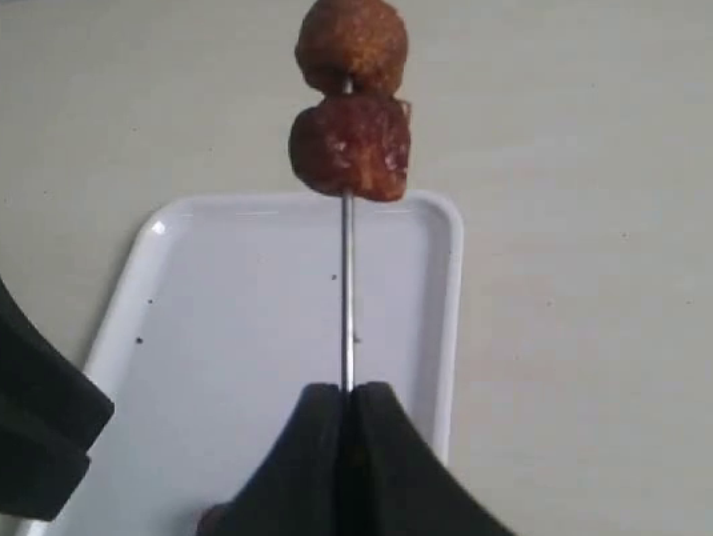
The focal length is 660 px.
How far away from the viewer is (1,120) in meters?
0.49

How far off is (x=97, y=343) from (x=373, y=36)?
11.52 inches

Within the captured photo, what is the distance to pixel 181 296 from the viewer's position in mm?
365

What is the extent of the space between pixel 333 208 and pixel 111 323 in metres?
0.14

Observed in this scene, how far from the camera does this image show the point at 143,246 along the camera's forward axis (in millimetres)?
383

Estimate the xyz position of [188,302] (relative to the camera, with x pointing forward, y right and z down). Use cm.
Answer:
(36.2, -9.3, 1.9)

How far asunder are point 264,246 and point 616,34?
244mm

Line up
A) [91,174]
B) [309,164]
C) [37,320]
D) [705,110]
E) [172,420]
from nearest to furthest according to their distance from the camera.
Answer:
[309,164] < [172,420] < [705,110] < [37,320] < [91,174]

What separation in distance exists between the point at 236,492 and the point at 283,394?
4.8 cm

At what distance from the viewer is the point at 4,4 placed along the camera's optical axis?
1.912 feet

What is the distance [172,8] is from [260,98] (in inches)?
5.81

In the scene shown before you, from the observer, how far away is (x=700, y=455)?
10.46 inches

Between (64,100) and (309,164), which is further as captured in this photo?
(64,100)

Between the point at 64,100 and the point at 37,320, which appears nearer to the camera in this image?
the point at 37,320

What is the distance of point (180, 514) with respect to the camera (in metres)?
0.30

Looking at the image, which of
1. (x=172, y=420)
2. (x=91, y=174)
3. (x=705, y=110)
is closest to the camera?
(x=172, y=420)

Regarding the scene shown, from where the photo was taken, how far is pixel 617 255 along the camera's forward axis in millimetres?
319

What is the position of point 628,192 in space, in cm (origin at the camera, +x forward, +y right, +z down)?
(33.5, 13.7, -3.8)

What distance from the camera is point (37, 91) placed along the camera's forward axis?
1.646 ft

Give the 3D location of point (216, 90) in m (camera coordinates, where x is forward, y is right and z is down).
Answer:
(0.454, -0.098, -0.124)

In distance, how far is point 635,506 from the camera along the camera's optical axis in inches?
10.30

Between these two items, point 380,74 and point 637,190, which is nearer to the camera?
point 380,74

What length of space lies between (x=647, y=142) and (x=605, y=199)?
0.140ft
